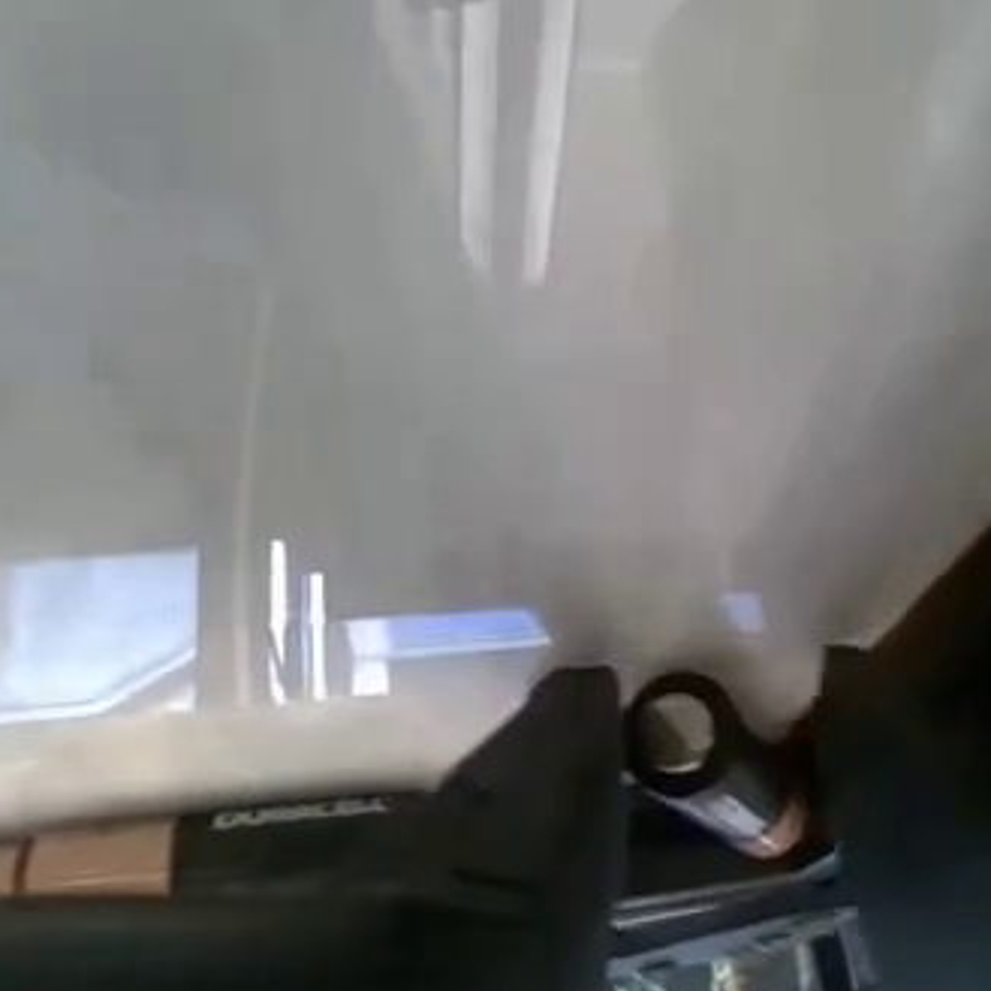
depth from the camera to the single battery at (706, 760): 112 mm
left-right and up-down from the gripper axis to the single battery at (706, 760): 0 mm to the left, then 7 mm down
